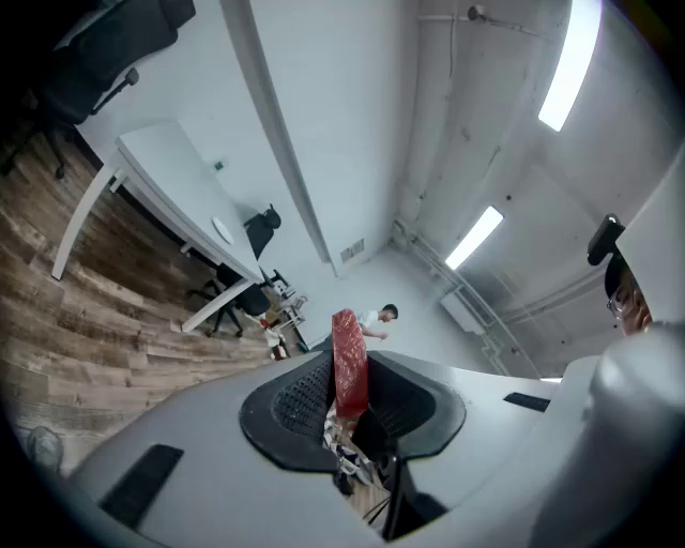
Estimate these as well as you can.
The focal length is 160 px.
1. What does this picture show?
A wide-angle, tilted view of a room with white walls, a white table and black chairs, with a red packet held in a black gripper in the foreground and people nearby.
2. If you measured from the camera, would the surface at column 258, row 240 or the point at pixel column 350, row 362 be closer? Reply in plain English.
Checking the surface at column 258, row 240 against the point at pixel column 350, row 362, the one with less depth is the point at pixel column 350, row 362.
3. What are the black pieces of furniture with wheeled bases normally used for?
Sitting on
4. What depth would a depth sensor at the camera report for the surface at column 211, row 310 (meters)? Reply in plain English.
Relative to the camera, the surface at column 211, row 310 sits at a depth of 0.90 m.
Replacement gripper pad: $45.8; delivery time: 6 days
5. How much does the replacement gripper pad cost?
The replacement gripper pad costs $45.8.
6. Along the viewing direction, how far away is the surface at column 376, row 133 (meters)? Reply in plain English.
Measured from the camera, the surface at column 376, row 133 is 1.49 m away.
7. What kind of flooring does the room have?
Wood-look planks
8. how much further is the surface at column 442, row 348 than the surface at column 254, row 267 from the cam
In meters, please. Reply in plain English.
Compared with the surface at column 254, row 267, the surface at column 442, row 348 is farther from the lens by 1.78 m.
